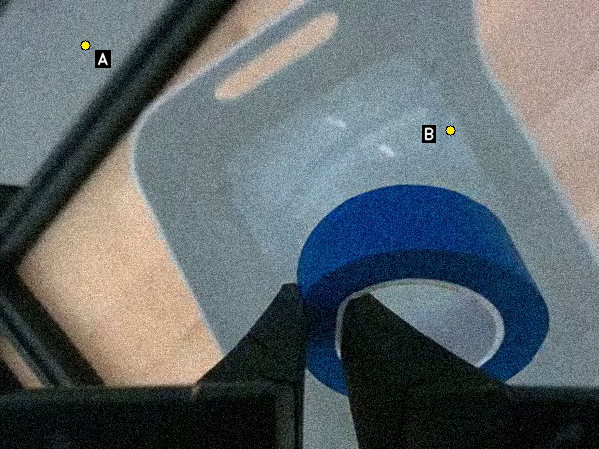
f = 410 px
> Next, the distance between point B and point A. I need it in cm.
Approx. 124.3 centimeters.
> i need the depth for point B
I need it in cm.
Approx. 20.4 centimeters.
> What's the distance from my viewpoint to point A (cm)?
Approx. 112.7 centimeters.
